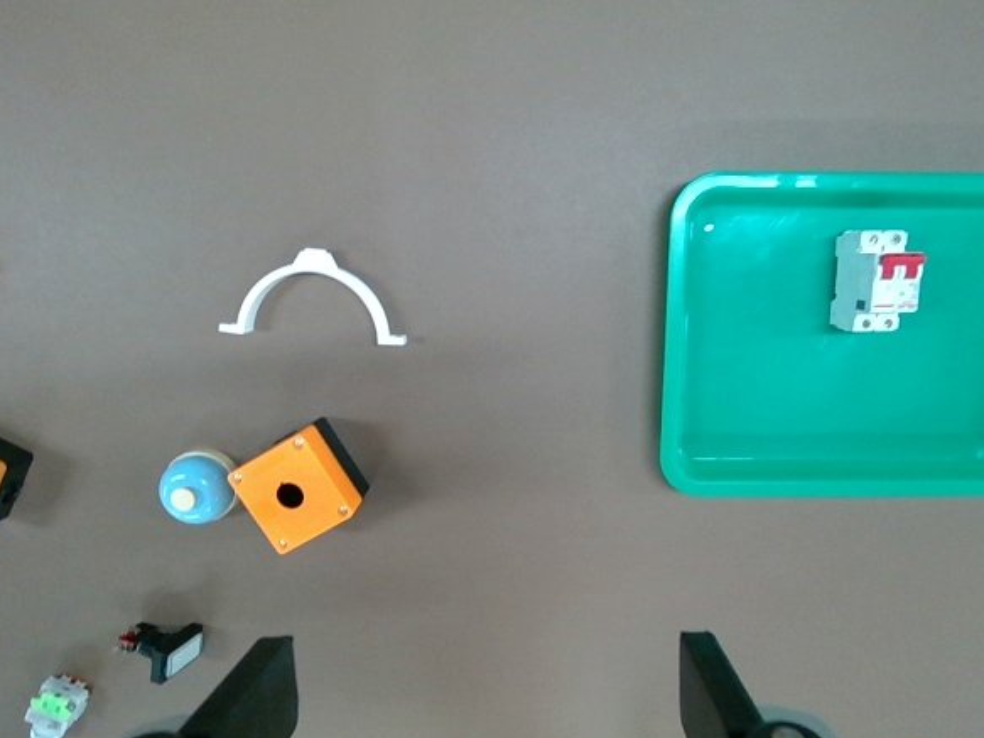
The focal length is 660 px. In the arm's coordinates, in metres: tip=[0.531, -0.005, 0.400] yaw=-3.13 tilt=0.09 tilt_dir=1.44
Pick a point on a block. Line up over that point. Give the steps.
Block: at (302, 485)
Where the gripper would land: (518, 381)
Error right in the picture ≈ -0.170 m
Error up in the picture ≈ -0.069 m
Picture right, in the arm's axes = (cos(yaw), sin(yaw)) = (cos(-3.13), sin(-3.13)) = (-1.000, -0.012)
Picture up, in the arm's axes = (-sin(yaw), cos(yaw)) = (0.012, -1.000)
Move = error right × picture right + error up × picture up = -0.170 × (-1.000, -0.012) + (-0.069) × (0.012, -1.000) = (0.169, 0.071) m
New position = tip + move = (0.531, -0.005) + (0.169, 0.071) = (0.700, 0.066) m
Distance to move = √(0.169² + 0.071²) = 0.183 m
Already lined up (within 0.02 m)? 0.183 ≥ 0.02, so no
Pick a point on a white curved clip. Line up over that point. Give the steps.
White curved clip: at (314, 260)
Where the gripper would land: (518, 381)
Error right in the picture ≈ -0.162 m
Error up in the picture ≈ 0.104 m
Picture right, in the arm's axes = (cos(yaw), sin(yaw)) = (cos(-3.13), sin(-3.13)) = (-1.000, -0.012)
Picture up, in the arm's axes = (-sin(yaw), cos(yaw)) = (0.012, -1.000)
Move = error right × picture right + error up × picture up = -0.162 × (-1.000, -0.012) + 0.104 × (0.012, -1.000) = (0.163, -0.102) m
New position = tip + move = (0.531, -0.005) + (0.163, -0.102) = (0.694, -0.107) m
Distance to move = √(0.163² + (-0.102)²) = 0.192 m
Already lined up (within 0.02 m)? 0.192 ≥ 0.02, so no
